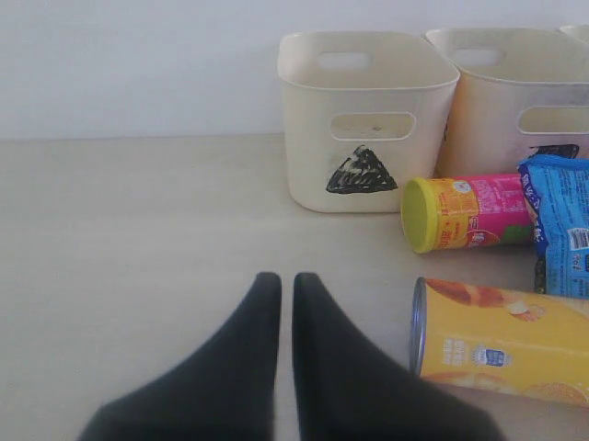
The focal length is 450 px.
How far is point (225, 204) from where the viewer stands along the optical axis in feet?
1.674

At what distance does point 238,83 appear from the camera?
2.063 feet

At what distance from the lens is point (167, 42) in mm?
590

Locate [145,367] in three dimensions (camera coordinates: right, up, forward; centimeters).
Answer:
(-10.6, -12.1, 32.9)

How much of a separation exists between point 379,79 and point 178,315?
1.305 ft

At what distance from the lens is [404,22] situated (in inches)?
24.26

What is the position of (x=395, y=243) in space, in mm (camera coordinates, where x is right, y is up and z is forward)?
(101, -43, 448)

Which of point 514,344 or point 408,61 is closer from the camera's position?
point 514,344

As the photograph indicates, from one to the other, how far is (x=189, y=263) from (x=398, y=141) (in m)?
0.227

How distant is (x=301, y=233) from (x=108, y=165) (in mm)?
289

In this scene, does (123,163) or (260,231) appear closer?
(260,231)

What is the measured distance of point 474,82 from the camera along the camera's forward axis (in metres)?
0.447

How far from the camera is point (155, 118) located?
645 mm

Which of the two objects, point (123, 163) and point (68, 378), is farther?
point (123, 163)

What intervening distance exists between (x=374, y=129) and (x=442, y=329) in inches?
10.25

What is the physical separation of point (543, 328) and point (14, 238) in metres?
0.468

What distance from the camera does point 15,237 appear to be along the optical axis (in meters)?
0.460

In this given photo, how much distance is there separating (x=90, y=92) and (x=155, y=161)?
0.431 feet

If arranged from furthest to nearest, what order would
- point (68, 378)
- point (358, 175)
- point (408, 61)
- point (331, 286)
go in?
point (408, 61) → point (358, 175) → point (331, 286) → point (68, 378)

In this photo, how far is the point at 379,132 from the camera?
18.67 inches

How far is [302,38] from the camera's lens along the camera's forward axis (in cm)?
57.0

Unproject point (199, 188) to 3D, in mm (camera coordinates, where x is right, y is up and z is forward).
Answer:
(-112, 13, 539)

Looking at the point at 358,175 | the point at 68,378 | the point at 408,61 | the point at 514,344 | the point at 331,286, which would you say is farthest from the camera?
the point at 408,61
